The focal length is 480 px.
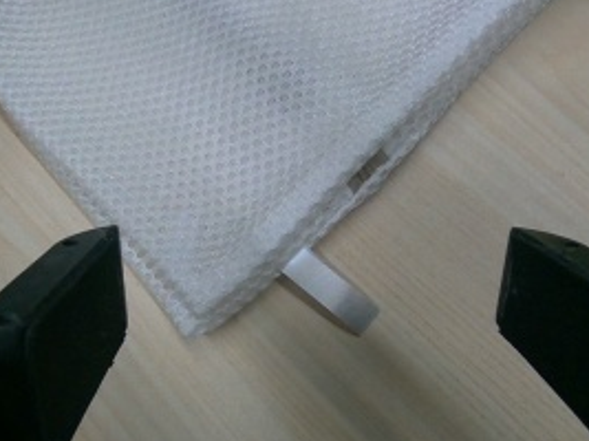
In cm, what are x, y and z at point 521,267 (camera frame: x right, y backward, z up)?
(4.2, -9.1, -0.9)

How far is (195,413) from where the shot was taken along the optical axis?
0.489 feet

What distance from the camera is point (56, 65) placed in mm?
176

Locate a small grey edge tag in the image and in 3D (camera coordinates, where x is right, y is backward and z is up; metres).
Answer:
[367,170], at (0.023, -0.157, 0.016)

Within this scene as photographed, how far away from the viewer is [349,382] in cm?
14.7

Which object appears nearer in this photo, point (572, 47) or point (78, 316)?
point (78, 316)

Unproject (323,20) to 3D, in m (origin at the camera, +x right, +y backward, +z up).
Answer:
(0.010, -0.170, 0.070)

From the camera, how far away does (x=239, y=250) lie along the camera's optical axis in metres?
0.15

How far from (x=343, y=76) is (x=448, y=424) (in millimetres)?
115

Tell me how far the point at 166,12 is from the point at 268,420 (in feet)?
0.48

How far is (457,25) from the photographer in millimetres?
163

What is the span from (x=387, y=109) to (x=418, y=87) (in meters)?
0.01

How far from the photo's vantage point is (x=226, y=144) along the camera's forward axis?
6.45 inches

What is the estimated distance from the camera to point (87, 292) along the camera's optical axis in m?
0.08

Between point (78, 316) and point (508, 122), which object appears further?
point (508, 122)

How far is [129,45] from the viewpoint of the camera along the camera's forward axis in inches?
6.91

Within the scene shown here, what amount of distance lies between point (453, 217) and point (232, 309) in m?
0.08
